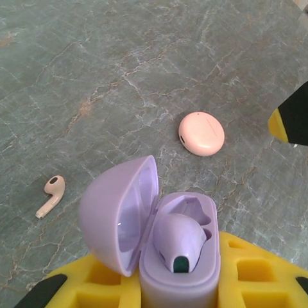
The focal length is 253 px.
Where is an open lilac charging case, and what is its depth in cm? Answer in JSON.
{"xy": [178, 256], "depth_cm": 5.6}
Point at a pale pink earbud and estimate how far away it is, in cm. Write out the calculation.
Pixel: (57, 192)
Edges: (46, 215), (58, 175)
Apparent size = √((58 - 46)² + (215 - 175)²) = 42 px
Real size ≈ 3.0 cm
Depth = focal length × real size / apparent size = 253 × 3.0 / 42 = 18.1 cm
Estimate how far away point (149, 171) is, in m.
0.091
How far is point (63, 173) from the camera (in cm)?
20.6
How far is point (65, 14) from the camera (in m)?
0.285
